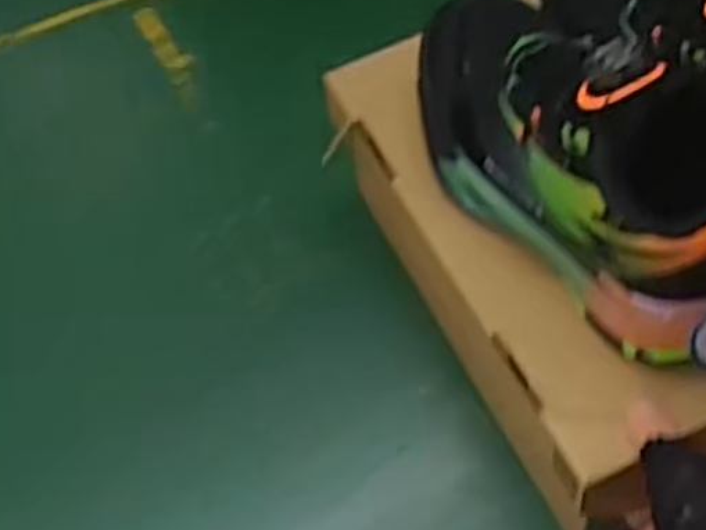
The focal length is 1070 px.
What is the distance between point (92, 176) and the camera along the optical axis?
79.2 centimetres

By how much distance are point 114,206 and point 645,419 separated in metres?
0.438

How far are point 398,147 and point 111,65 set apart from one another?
305 mm

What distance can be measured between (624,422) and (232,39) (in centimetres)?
45.8

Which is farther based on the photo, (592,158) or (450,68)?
(450,68)

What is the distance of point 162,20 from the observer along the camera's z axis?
834 millimetres

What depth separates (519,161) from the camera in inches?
20.44

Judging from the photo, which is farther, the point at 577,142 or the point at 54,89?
the point at 54,89

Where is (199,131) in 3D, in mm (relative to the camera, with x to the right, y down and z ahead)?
(-108, -95, 795)

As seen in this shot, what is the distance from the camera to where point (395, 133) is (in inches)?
23.84

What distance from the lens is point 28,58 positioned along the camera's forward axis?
0.828m

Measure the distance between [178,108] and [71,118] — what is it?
0.249 ft

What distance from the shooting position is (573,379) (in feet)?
1.659

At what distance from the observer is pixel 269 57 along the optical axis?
80.6cm

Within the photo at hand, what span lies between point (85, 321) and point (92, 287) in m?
0.025

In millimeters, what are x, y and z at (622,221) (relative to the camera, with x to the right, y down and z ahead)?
(118, -19, 459)

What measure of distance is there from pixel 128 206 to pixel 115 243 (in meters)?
0.030

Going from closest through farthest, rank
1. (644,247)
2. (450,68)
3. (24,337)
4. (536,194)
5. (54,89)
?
(644,247) → (536,194) → (450,68) → (24,337) → (54,89)

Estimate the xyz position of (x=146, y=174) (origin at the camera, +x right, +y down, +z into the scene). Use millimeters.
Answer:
(-144, -63, 788)

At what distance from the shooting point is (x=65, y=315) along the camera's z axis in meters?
0.748

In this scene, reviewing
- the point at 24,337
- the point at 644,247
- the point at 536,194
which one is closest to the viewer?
the point at 644,247

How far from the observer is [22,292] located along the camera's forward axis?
75.3 cm

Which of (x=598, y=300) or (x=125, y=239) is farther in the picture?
(x=125, y=239)
